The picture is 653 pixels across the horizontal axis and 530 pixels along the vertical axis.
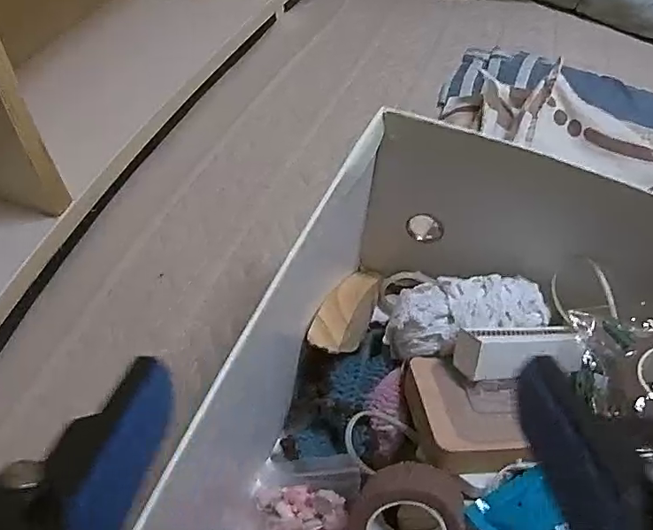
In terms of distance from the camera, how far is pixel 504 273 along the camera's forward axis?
0.923ft

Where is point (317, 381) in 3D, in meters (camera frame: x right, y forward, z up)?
(-0.004, 0.244, -0.053)

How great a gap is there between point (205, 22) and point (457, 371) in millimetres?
464

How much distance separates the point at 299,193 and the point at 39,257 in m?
0.191

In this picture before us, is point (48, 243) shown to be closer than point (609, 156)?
Yes

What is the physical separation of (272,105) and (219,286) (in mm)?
199

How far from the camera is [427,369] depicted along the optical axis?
0.793 ft

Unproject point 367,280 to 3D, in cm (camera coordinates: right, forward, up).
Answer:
(2.1, 28.3, -0.8)

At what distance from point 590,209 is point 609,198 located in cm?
1.1

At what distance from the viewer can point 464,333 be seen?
0.234m

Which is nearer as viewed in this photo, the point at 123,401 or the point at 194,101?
the point at 123,401

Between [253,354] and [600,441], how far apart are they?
0.367 ft

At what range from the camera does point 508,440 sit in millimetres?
203

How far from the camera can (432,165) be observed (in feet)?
0.836

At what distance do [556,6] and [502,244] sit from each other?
52.3 centimetres

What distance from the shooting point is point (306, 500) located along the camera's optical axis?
8.42 inches

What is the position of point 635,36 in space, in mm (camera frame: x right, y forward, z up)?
(404, 582, 291)

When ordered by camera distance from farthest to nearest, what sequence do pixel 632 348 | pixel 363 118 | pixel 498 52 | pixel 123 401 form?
1. pixel 498 52
2. pixel 363 118
3. pixel 632 348
4. pixel 123 401

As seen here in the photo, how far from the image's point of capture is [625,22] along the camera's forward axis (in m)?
0.574

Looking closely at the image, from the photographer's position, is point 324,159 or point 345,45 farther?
point 345,45

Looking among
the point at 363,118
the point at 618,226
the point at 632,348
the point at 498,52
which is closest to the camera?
the point at 632,348

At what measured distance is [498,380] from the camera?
228 mm

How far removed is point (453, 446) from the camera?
19.9 centimetres
